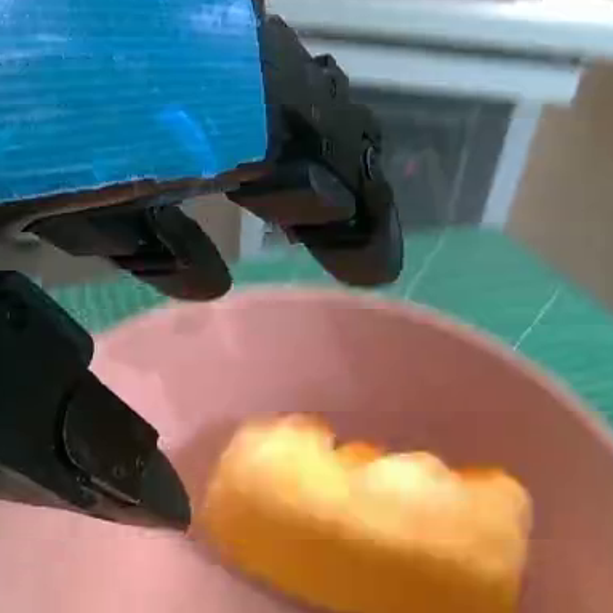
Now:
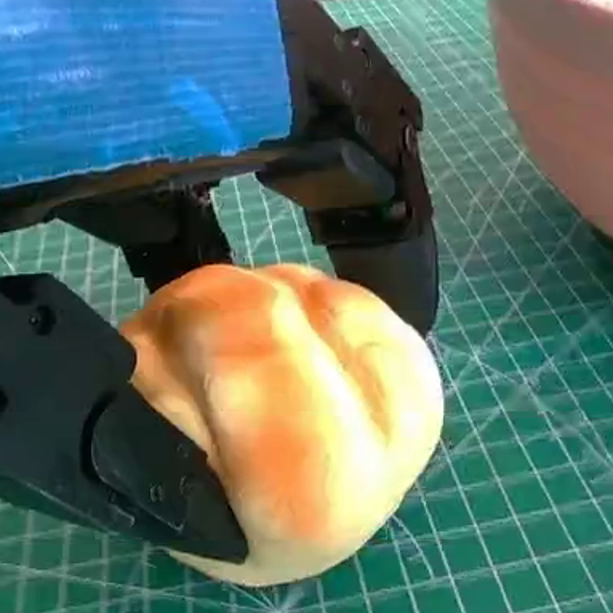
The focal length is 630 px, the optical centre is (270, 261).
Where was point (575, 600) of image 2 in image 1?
out of view
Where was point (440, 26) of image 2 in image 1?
hidden
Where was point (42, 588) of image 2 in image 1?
out of view
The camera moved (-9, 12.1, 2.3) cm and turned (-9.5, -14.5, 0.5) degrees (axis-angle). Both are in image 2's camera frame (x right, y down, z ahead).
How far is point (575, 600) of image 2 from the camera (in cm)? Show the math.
Match in image 1: out of view, so can't triangulate
Estimated depth ≈ 13.1 cm
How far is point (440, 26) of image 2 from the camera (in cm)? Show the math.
Match in image 1: hidden, so can't triangulate
Estimated depth ≈ 35.3 cm
